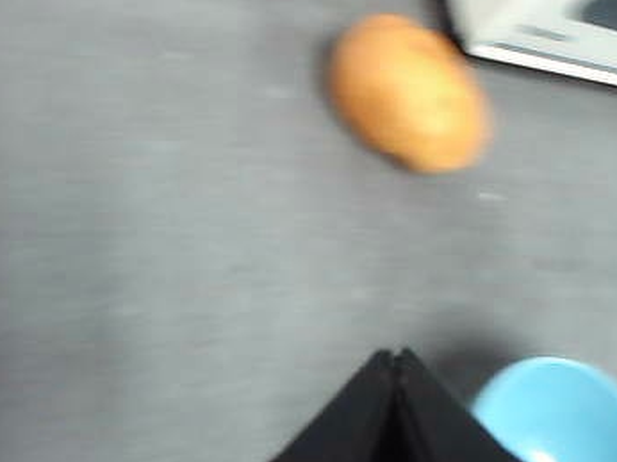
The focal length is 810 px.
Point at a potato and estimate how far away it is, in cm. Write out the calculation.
Pixel: (409, 91)
Endpoints: (377, 153), (441, 35)
Span in pixels = √((441 − 377)² + (153 − 35)²) = 134 px
Real span ≈ 7.4 cm
Depth = focal length × real span ÷ span in pixels = 810 × 7.4 ÷ 134 = 44.7 cm
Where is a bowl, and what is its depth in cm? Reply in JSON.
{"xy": [585, 439], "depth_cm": 39.5}
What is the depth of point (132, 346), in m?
0.327
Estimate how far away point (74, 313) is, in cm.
32.1
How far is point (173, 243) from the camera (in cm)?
35.8
